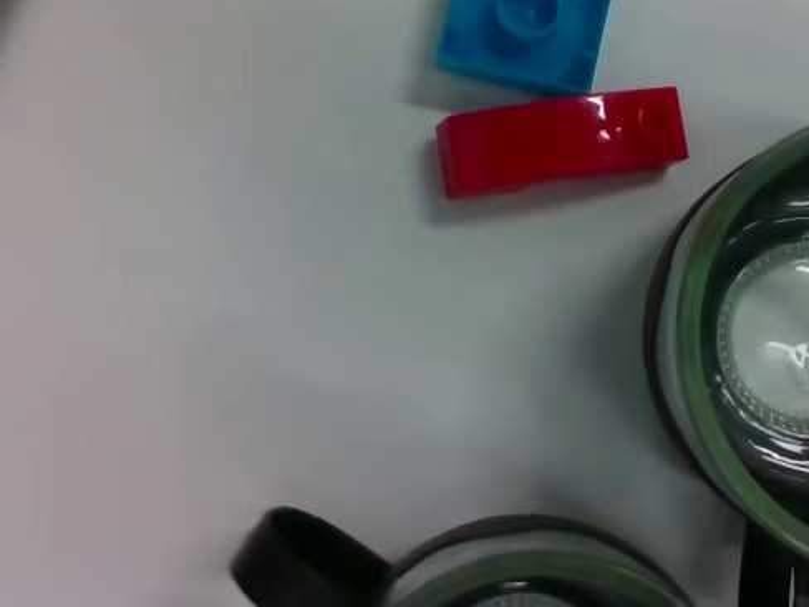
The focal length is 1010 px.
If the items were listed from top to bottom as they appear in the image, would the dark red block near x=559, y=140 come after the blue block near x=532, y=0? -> Yes.
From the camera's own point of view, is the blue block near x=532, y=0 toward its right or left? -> Right.
